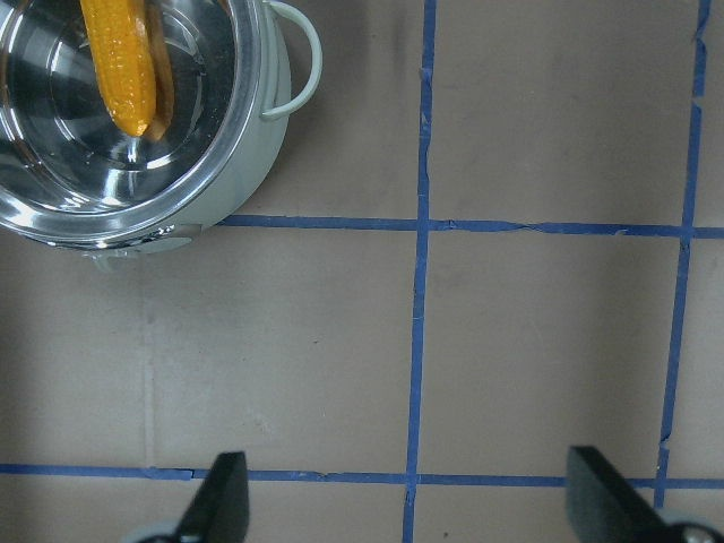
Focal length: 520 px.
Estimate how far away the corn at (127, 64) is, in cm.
34.7
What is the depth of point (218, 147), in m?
0.33
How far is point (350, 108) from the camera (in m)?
0.45
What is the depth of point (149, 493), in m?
0.49
